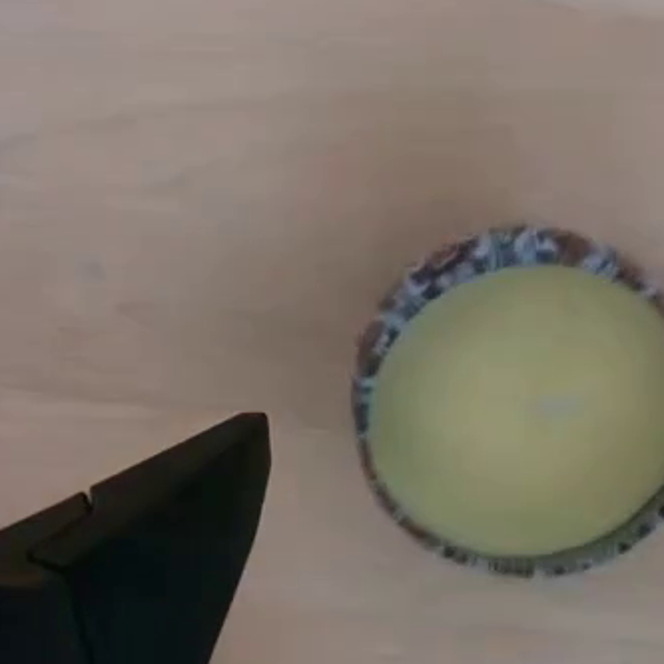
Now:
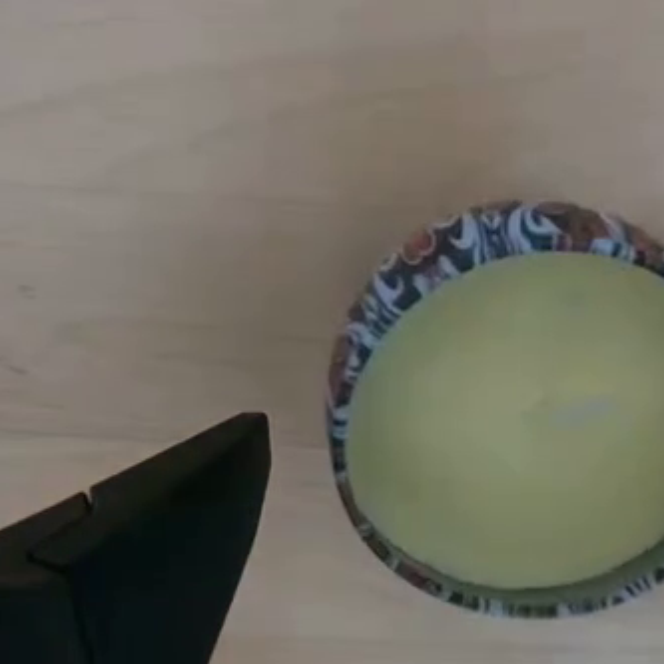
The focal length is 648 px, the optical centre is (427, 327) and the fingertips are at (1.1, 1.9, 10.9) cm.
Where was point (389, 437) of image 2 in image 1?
[406, 410]
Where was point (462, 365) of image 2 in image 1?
[468, 351]
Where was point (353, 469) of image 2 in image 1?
[374, 432]
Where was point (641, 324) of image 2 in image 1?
[616, 332]
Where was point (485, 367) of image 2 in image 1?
[487, 354]
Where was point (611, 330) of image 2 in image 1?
[594, 333]
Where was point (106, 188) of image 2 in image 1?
[174, 193]
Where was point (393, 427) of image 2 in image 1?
[410, 401]
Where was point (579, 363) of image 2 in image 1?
[565, 358]
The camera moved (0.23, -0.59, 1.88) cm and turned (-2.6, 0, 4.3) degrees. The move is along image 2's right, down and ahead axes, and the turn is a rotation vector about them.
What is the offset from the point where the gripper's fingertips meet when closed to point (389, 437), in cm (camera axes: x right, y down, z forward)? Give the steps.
Same point in image 1: (406, 410)
Lens distortion: small
Corrected for the turn = (406, 410) rotated by (2.6, 0, -4.3) degrees = (411, 382)
Parallax in y = 382 - 437 = -55 px
Pixels from centre = 382 - 327 = 55 px
Depth = (focal length * move down - pixels from centre * move ahead) / parallax = (648 * (-0.59) - 55 * 1.88) / (-55) = (-382.32 - 103.4) / (-55) = -485.72 / (-55) = 8.8 cm
Right of the camera = (x - centre x) * depth / focal length = (389 - 427) * 8.8 / 648 = -0.5 cm
Down from the camera = (y - centre y) * depth / focal length = (437 - 327) * 8.8 / 648 = 1.5 cm
From the fingertips = (right, down, depth) - fingertips = (-0.5, 1.5, 8.8) - (1.1, 1.9, 10.9) = (-1.6, -0.4, -2.1) cm
Between the fingers? maybe
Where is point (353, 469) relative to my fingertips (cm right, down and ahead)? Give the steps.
Same point in image 1: (374, 432)
Lens distortion: small
Corrected for the turn = (374, 432) rotated by (2.6, 0, -4.3) degrees = (381, 406)
Parallax in y = 406 - 469 = -63 px
Pixels from centre = 406 - 327 = 79 px
Depth = (focal length * move down - pixels from centre * move ahead) / parallax = (648 * (-0.59) - 79 * 1.88) / (-63) = (-382.32 - 148.52) / (-63) = -530.84 / (-63) = 8.4 cm
Right of the camera = (x - centre x) * depth / focal length = (353 - 427) * 8.4 / 648 = -1.0 cm
Down from the camera = (y - centre y) * depth / focal length = (469 - 327) * 8.4 / 648 = 1.8 cm
From the fingertips = (right, down, depth) - fingertips = (-1.0, 1.8, 8.4) - (1.1, 1.9, 10.9) = (-2.1, -0.1, -2.5) cm
Between the fingers? maybe
